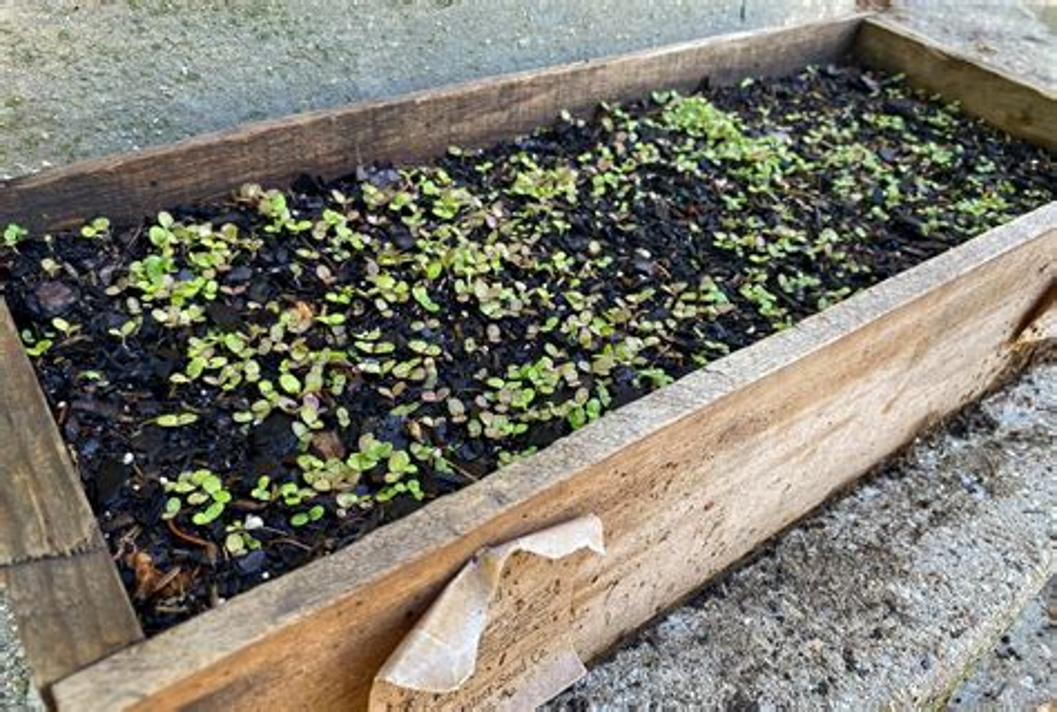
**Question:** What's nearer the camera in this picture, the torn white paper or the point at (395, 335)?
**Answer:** torn white paper

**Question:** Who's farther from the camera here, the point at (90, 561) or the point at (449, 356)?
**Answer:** point at (449, 356)

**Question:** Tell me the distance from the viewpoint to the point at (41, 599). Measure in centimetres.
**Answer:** 33.2

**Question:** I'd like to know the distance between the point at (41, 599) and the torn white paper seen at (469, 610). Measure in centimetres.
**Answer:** 10.8

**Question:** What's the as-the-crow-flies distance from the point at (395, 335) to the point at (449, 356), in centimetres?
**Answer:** 2.0

